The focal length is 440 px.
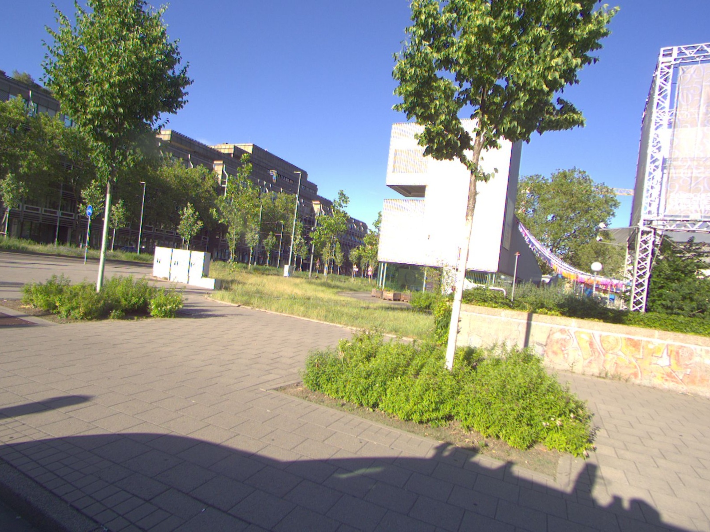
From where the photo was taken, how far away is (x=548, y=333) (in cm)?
828

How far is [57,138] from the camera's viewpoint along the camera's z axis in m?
51.1

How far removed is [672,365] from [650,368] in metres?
0.31

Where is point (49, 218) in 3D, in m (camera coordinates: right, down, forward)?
(-44.68, -6.68, 62.29)

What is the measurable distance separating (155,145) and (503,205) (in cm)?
2729

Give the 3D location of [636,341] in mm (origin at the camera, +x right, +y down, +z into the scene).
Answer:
(4809, 1250, 7665)

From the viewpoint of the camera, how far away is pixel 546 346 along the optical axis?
829 cm

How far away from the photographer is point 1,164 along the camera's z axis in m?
46.1

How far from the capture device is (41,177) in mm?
56217

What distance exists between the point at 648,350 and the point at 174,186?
237ft

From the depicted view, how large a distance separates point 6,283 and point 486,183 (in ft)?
41.5

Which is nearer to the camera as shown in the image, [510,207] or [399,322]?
[399,322]

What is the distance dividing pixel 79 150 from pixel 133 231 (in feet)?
76.6

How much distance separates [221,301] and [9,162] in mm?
49552

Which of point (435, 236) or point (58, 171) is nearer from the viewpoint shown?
point (435, 236)

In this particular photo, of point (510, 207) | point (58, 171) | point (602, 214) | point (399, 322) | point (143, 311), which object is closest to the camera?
point (143, 311)

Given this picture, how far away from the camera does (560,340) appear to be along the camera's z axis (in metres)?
8.17

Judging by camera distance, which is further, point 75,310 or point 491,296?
point 491,296

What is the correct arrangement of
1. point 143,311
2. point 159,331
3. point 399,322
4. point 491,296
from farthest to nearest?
point 399,322 → point 491,296 → point 143,311 → point 159,331

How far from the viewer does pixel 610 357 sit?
7805 mm

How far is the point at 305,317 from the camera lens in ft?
36.0

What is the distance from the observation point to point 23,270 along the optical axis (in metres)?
15.9

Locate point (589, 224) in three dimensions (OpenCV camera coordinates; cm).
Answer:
(3357, -561, 6436)
